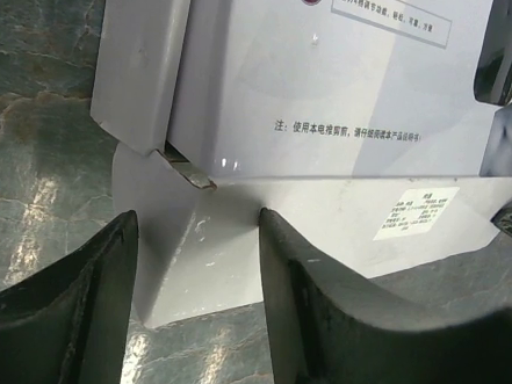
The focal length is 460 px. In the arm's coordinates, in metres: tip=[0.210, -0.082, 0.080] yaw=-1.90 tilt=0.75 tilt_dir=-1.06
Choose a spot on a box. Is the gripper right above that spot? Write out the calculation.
Box: pixel (336, 58)
Spot straight below the gripper: (197, 221)
Offset right in the image ≈ 0.052 m
Offset up in the image ≈ 0.049 m
Image right, in the arm's axes = (cos(yaw), sin(yaw)) = (cos(-1.90), sin(-1.90)) = (-0.323, -0.946)
Image up, in the arm's axes = (-sin(yaw), cos(yaw)) = (0.946, -0.323)
Move = offset right · image right + offset up · image up = 0.052 · (-0.323, -0.946) + 0.049 · (0.946, -0.323) = (0.030, -0.065) m
Goal = tip + move = (0.210, -0.082) + (0.030, -0.065) = (0.240, -0.147) m
Distance to move = √(0.030² + (-0.065)²) = 0.072 m
Lined up (within 0.02 m)? 0.072 ≥ 0.02, so no
